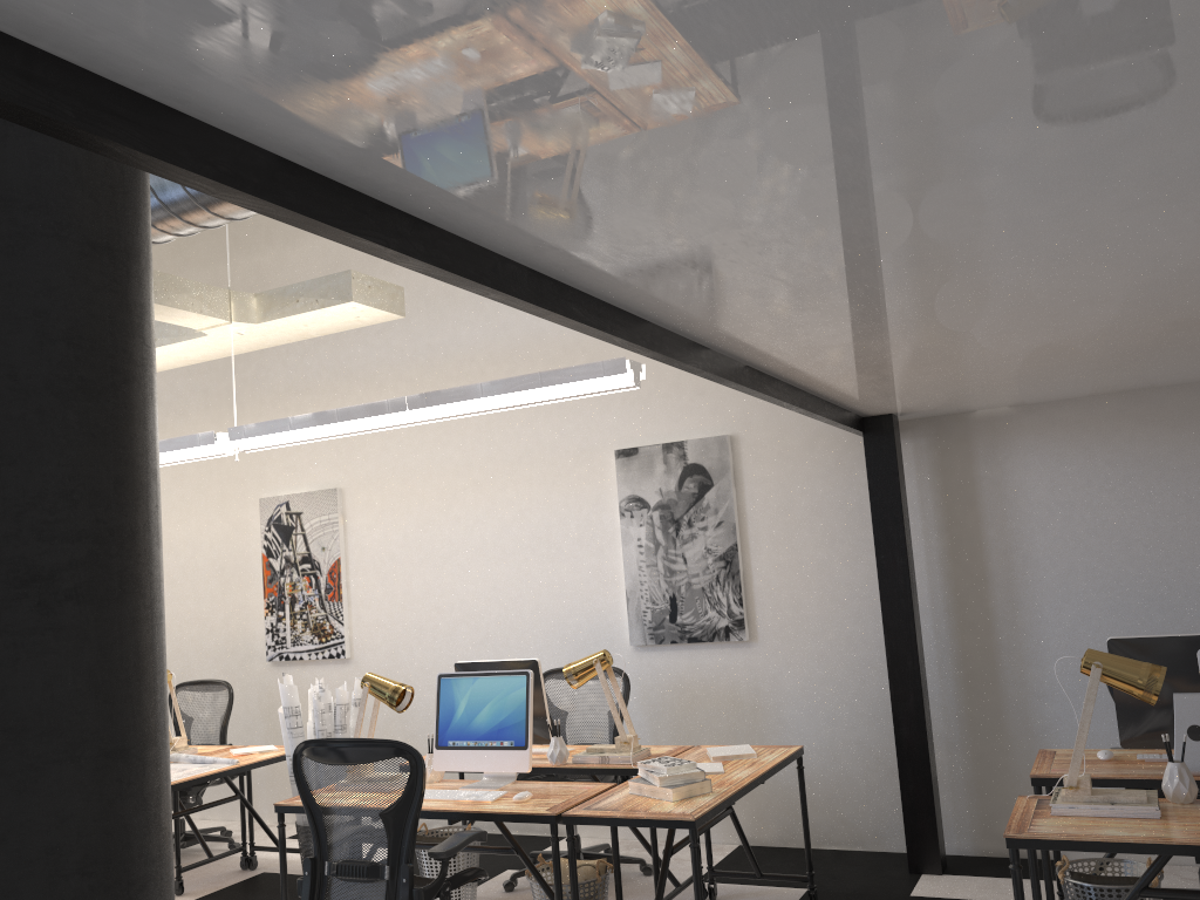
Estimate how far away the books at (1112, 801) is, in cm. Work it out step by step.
Edges: (1051, 801), (1158, 803)
Actual size ≈ 33.9 cm
Apparent size = √((1158 - 1051)² + (803 - 801)²) = 107 px
Focal length ≈ 1040 px
Depth = focal length · actual size / apparent size = 1040 · 33.9 / 107 = 329.5 cm
